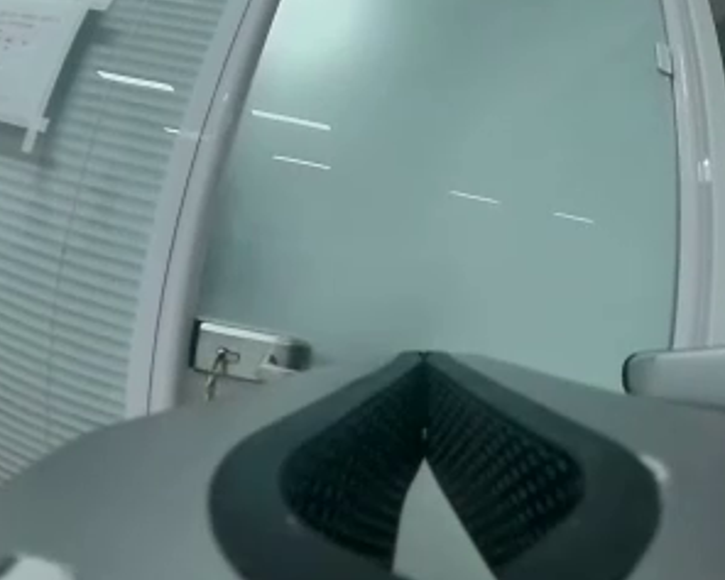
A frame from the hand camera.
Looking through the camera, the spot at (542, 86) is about 51 centimetres away.
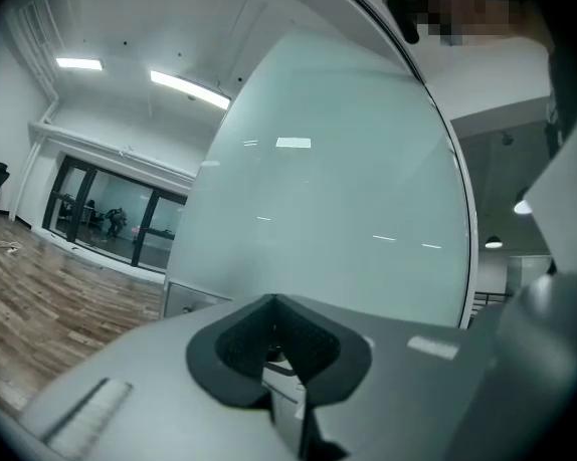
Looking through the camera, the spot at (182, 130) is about 225 centimetres away.
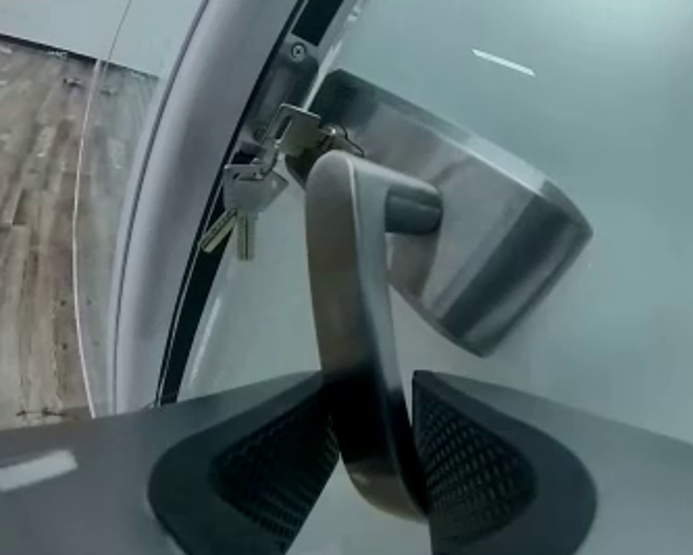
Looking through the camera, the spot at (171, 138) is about 16 centimetres away.
